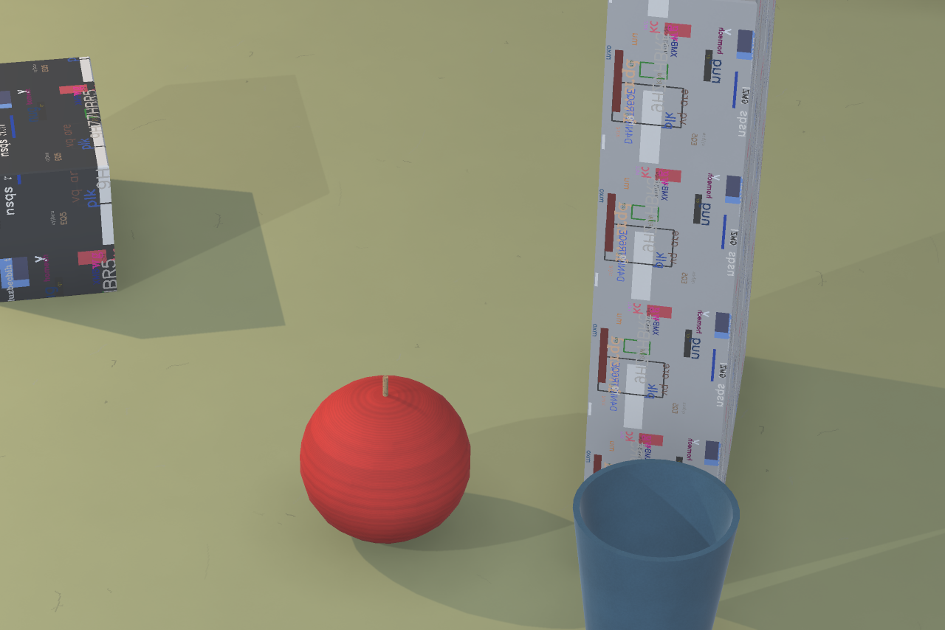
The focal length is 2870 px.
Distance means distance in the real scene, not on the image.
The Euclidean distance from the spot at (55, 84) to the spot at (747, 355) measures 40 cm.
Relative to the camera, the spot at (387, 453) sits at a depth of 131 cm.
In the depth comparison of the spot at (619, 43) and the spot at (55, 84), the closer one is the spot at (619, 43).
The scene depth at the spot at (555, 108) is 170 cm.
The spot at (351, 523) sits 133 cm from the camera.
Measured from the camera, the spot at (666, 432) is 129 cm away.
